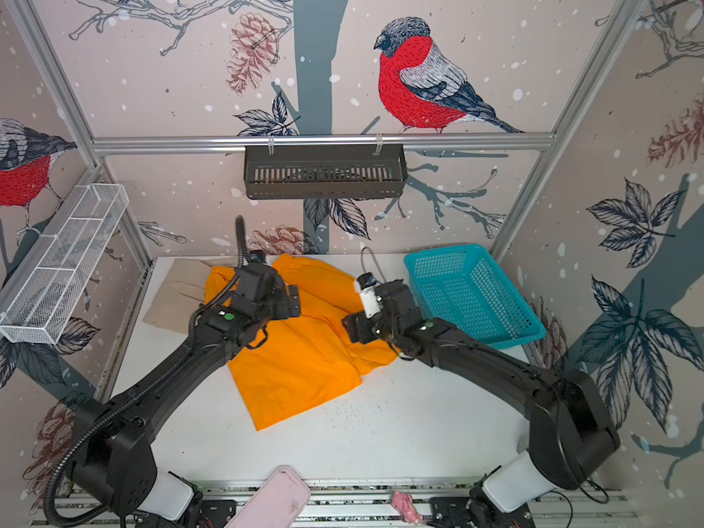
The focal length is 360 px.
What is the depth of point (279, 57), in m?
0.825
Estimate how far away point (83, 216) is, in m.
0.884
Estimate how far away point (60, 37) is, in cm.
77.5
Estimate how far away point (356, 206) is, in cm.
113.5
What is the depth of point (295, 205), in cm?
112.3
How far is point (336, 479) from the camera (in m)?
0.807
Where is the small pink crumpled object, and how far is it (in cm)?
(405, 503), 73.2 cm
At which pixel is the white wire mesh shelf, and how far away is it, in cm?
(38, 313), 70.6 cm
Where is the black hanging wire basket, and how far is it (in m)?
(378, 170), 0.953 m
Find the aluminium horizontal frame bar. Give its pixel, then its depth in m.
(466, 143), 0.952 m
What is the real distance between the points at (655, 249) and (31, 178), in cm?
124.4
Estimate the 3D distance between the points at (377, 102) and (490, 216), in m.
0.533
